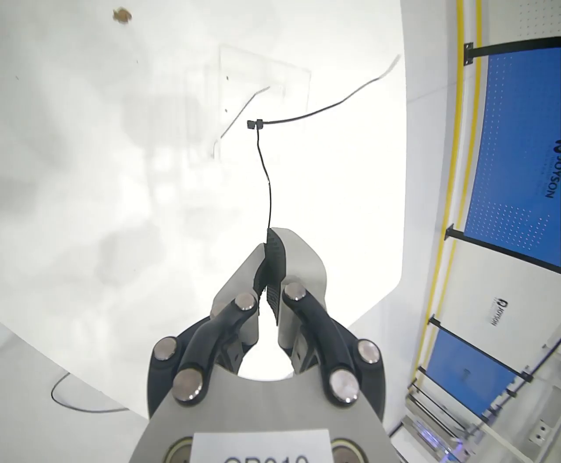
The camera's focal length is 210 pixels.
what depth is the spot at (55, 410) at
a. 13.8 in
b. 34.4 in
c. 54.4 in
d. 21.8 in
b. 34.4 in
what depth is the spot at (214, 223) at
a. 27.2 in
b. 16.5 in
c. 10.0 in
c. 10.0 in
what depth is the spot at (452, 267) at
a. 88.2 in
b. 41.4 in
a. 88.2 in
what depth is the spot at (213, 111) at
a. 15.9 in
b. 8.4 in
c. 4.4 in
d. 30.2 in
b. 8.4 in
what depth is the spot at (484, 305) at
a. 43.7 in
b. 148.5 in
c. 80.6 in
c. 80.6 in
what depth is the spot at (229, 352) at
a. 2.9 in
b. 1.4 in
a. 2.9 in
